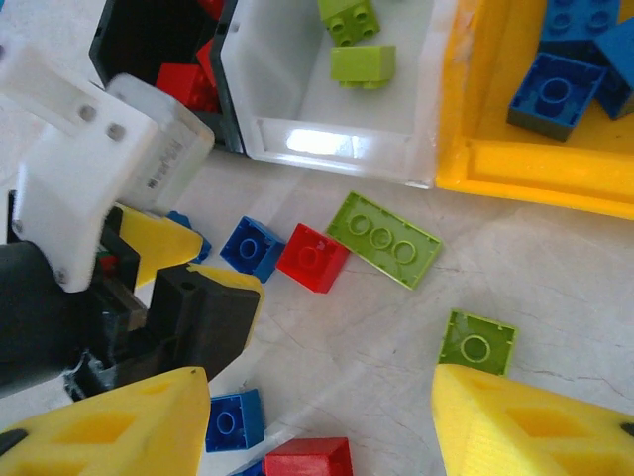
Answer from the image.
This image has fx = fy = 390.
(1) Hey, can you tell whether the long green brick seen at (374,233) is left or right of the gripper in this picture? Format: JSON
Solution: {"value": "right"}
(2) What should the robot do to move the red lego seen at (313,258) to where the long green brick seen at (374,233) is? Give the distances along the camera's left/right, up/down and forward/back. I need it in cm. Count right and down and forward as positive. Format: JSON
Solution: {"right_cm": 4, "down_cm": -1, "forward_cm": 0}
